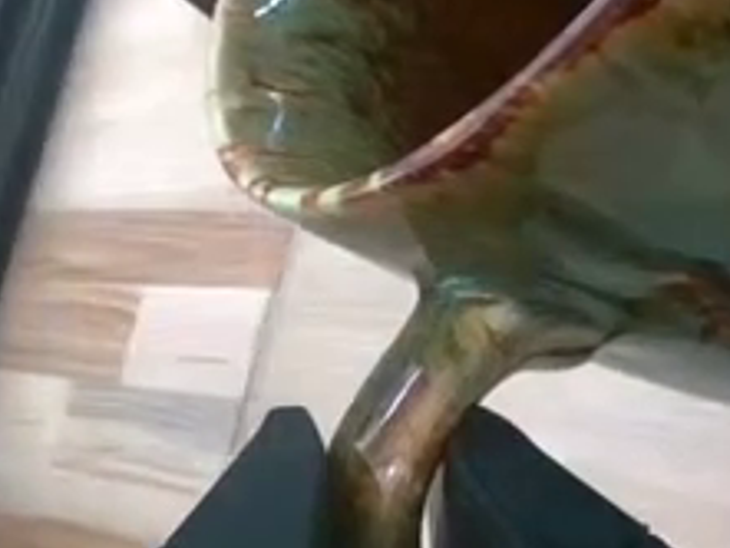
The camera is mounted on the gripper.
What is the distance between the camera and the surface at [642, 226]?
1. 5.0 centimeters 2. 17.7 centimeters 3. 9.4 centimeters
3.

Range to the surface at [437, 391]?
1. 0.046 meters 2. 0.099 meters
2.

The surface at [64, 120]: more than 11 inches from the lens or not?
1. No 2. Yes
2.

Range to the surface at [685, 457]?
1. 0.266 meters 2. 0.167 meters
1.

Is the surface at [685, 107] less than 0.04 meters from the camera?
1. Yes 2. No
2.

